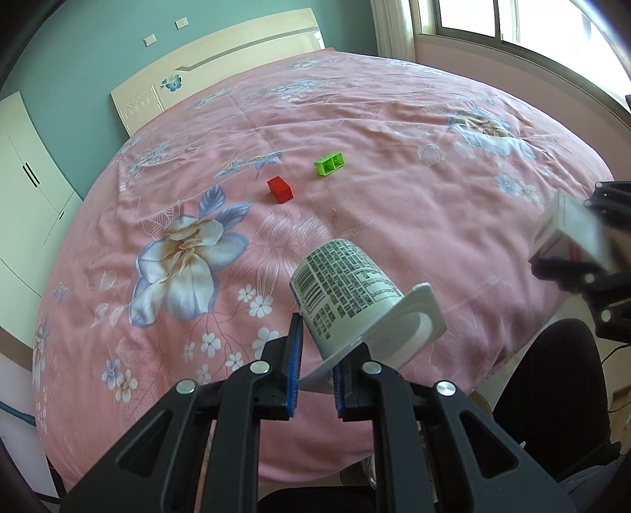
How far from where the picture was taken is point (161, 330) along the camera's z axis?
9.38 inches

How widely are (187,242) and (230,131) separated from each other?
40.9cm

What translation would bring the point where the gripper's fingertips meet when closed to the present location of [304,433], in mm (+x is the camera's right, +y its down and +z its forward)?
(-11, 105, 32)

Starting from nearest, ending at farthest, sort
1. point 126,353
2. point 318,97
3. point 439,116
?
point 126,353 → point 439,116 → point 318,97

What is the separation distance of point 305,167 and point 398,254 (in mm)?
219

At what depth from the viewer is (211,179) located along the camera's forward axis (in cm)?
39.6

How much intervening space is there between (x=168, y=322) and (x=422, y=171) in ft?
1.28

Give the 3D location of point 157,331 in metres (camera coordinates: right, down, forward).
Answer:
(-0.199, 0.085, 0.242)

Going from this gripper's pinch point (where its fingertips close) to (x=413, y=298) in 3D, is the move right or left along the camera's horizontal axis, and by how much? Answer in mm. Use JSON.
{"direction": "right", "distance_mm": 35}

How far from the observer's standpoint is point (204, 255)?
28.0 cm

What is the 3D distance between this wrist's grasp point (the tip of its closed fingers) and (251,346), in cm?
10.2

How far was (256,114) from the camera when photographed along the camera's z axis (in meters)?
0.59

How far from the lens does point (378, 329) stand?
0.284ft

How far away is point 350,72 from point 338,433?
1.10 metres

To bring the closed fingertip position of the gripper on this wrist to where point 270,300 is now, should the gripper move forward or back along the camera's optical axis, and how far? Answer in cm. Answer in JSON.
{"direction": "forward", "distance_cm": 9.6}

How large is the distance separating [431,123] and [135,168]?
0.96 meters

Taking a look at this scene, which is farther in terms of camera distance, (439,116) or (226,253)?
(439,116)

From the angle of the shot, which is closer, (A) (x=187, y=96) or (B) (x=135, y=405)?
(B) (x=135, y=405)

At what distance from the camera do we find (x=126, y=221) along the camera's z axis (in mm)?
406

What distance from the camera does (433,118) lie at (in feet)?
1.29

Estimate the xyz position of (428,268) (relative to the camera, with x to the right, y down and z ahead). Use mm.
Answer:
(103, 6, 209)

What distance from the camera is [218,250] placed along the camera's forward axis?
27.9cm

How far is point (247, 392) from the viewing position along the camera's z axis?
6.5cm

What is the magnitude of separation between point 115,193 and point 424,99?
96.7 centimetres

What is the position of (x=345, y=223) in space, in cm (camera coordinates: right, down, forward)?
(3.1, -4.4, 27.1)

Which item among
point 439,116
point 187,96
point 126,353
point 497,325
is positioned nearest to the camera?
point 497,325

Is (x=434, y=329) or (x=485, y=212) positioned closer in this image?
(x=434, y=329)
